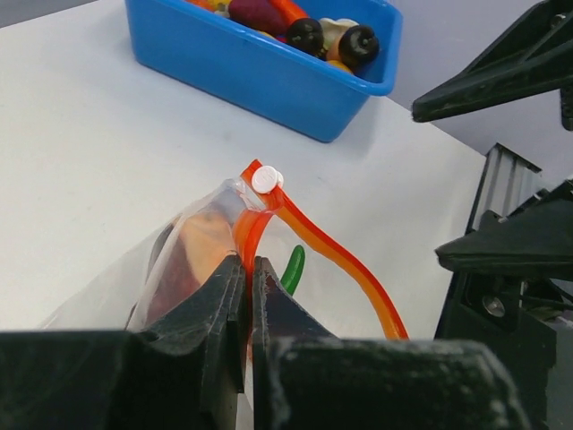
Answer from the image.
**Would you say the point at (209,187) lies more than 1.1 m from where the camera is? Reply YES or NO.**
NO

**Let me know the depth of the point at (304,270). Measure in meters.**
0.439 m

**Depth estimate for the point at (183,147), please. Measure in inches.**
19.4 in

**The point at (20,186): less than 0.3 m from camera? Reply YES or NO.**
NO

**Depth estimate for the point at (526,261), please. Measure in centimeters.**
16.9 cm

